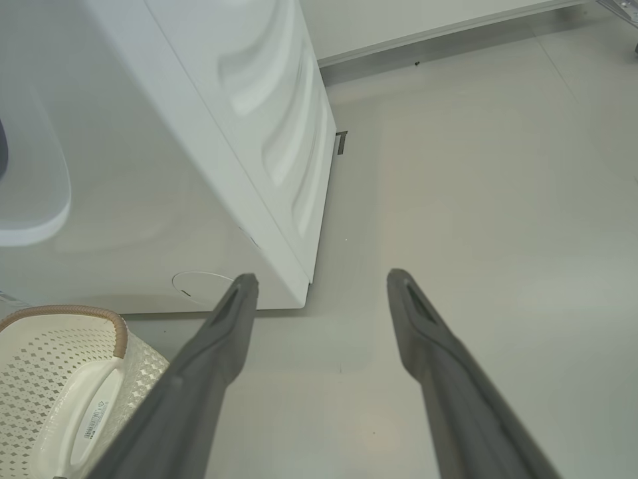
What distance is there between point (x=223, y=118) and point (x=273, y=64) in cm? Leave out the unit.
16.6

How far is point (x=558, y=454) located from point (x=268, y=445) in cm? Leave out the unit.
30.0

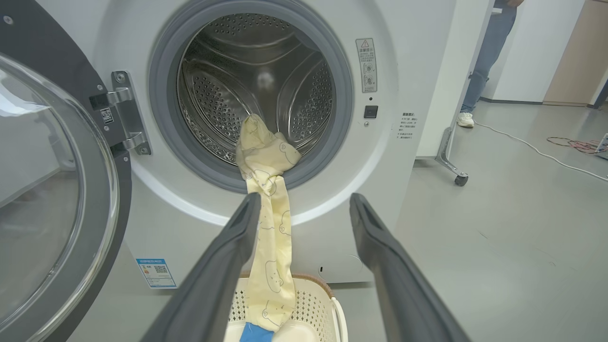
What distance is there between point (x=443, y=128) and point (x=147, y=129) in cm? Leave out the unit.
130.8

How far is point (x=242, y=184) located from point (x=461, y=255) in cm? Leave out the unit.
72.5

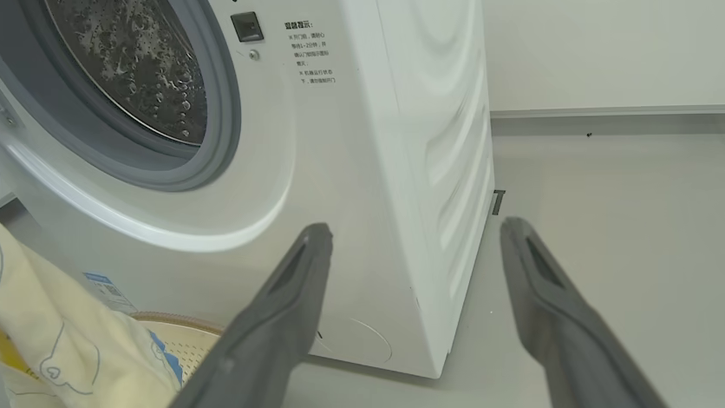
What distance is there between point (x=344, y=94) and point (x=143, y=42) in cm? Leave out the unit.
38.0

How far is point (x=257, y=186) located from point (x=48, y=214) in cm? Leave out the unit.
38.4

